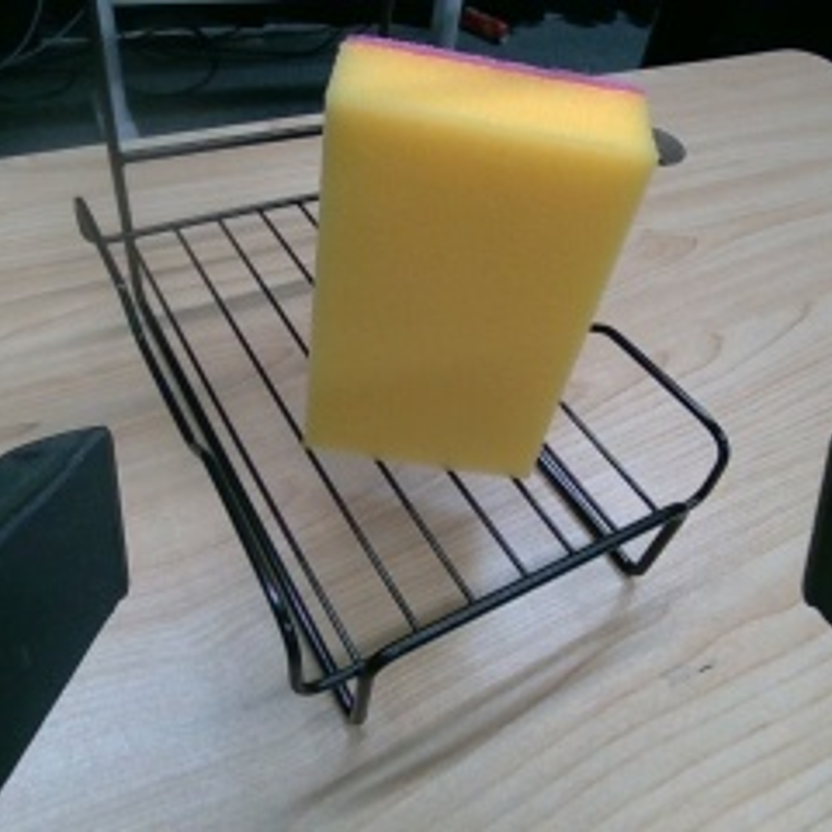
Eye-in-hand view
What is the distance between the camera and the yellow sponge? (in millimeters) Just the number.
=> 154
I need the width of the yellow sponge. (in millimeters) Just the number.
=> 67
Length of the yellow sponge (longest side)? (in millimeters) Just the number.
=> 109
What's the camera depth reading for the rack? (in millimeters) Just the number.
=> 249
